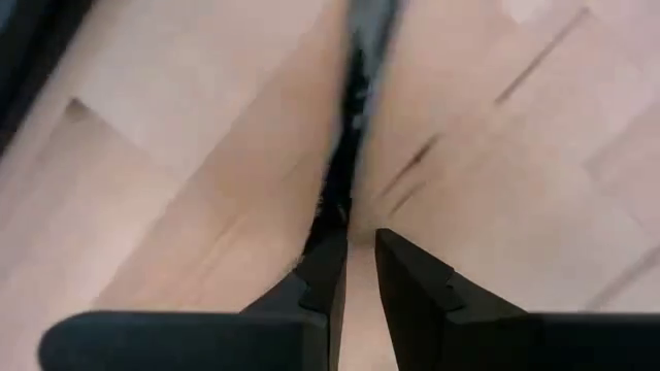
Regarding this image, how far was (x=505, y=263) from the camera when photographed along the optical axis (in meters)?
0.108

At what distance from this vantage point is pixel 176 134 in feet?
0.338

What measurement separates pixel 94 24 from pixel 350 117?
0.260ft

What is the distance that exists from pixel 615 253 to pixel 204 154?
13.4cm

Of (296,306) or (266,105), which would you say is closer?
(296,306)

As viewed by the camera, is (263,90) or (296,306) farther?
(263,90)

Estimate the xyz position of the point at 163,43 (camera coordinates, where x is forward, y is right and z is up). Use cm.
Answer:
(9.6, -4.9, 4.2)

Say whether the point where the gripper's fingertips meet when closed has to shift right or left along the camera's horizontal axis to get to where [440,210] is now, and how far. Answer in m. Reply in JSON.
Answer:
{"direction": "right", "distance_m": 0.024}

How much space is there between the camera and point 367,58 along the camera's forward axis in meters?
0.094

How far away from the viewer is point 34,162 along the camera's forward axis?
0.108 meters

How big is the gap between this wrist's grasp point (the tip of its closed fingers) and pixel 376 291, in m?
0.017

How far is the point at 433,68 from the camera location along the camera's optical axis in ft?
0.310

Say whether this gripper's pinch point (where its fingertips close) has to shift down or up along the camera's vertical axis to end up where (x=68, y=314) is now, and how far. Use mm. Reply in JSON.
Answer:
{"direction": "down", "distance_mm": 28}

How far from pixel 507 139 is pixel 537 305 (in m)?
0.058

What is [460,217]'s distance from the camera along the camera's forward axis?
105 mm

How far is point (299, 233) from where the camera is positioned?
10.9 cm

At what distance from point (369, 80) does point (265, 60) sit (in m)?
0.031

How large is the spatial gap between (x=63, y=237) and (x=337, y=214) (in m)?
0.096

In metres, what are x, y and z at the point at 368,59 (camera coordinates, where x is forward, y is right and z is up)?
(0.094, 0.010, 0.037)

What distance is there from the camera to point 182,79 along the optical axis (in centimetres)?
9.9

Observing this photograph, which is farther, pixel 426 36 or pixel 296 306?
pixel 426 36

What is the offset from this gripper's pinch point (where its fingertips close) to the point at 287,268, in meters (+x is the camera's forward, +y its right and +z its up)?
(0.003, -0.025, -0.008)

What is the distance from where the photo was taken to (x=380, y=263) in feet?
0.325

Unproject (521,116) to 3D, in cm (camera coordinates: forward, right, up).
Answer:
(9.7, 5.5, 2.1)

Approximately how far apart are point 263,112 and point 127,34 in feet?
0.148
